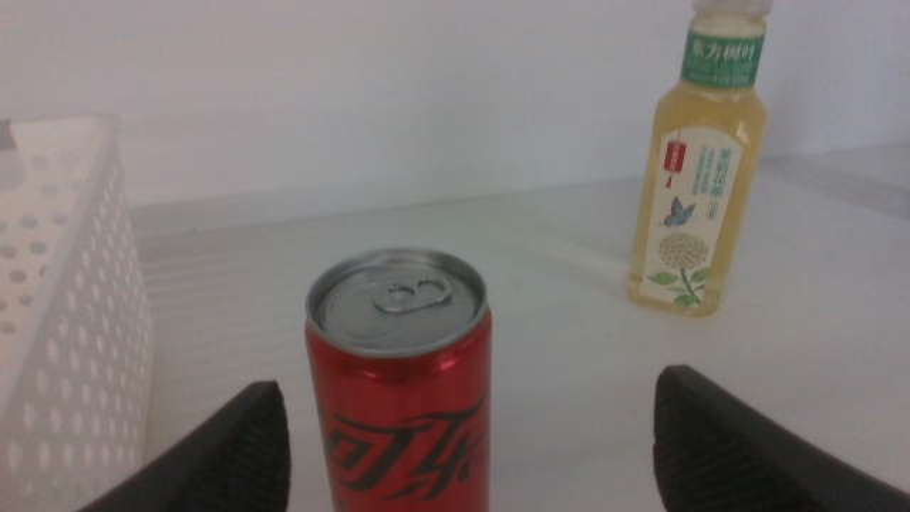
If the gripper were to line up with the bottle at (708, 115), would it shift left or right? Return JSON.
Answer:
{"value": "right"}
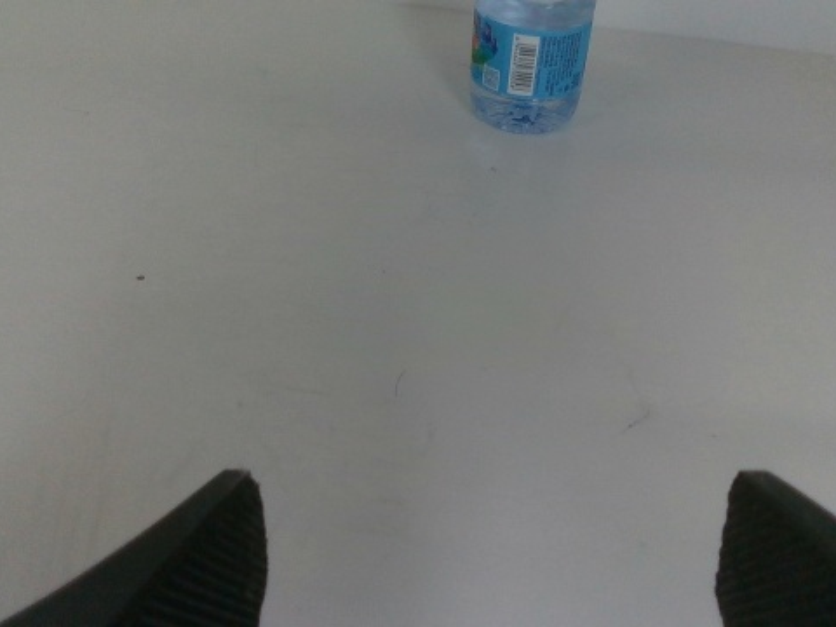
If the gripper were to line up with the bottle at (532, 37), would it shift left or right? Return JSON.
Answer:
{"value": "right"}
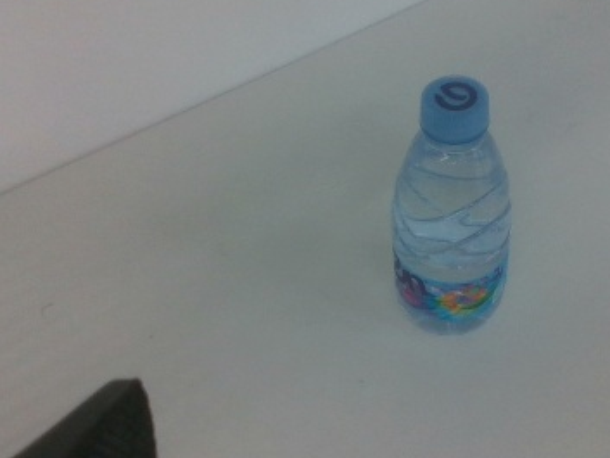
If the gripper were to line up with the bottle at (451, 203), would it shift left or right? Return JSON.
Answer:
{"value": "right"}
